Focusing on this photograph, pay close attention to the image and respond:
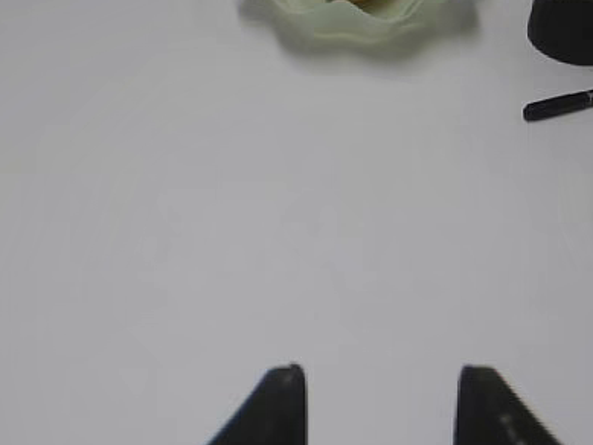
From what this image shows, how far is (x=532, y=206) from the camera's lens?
458mm

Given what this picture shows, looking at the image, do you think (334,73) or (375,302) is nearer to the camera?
(375,302)

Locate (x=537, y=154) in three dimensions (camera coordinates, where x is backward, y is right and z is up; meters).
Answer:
(-0.488, 0.160, 0.045)

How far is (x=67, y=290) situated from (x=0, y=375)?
0.186ft

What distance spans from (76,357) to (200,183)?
0.134 meters

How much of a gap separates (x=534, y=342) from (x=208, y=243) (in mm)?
194

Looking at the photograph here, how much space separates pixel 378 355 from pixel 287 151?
16.5 cm

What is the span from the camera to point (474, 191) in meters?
0.468

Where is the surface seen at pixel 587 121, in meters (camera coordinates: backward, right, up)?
(-0.509, 0.203, 0.071)

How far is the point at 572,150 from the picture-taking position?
0.490m

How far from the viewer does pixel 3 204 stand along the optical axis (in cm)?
47.4

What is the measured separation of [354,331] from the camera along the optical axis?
0.403 meters

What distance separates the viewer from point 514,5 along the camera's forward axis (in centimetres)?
60.3

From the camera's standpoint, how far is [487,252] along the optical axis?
1.429 ft

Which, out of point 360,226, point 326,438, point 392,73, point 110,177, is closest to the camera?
point 326,438

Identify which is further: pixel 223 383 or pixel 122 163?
pixel 122 163

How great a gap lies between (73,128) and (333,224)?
0.630 feet

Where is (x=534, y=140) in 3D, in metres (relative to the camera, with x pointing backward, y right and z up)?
(-0.497, 0.161, 0.055)

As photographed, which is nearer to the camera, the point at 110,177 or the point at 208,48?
the point at 110,177

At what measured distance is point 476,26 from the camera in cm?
58.5

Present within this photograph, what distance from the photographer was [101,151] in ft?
1.649

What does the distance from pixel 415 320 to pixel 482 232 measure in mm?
78

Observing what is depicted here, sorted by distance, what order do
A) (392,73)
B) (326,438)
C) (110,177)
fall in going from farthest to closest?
(392,73), (110,177), (326,438)
